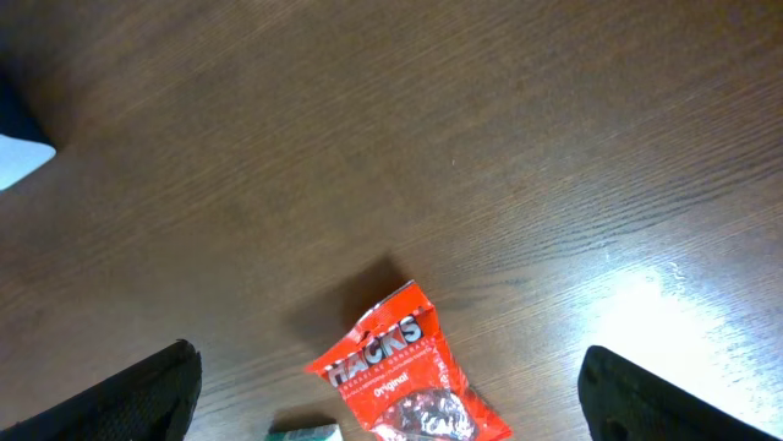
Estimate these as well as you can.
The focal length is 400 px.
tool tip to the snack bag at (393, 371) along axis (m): 0.163
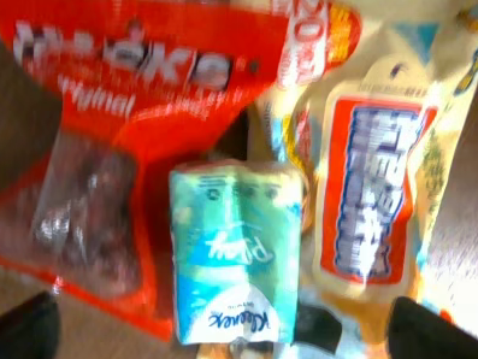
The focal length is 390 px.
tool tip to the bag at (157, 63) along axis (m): 0.081
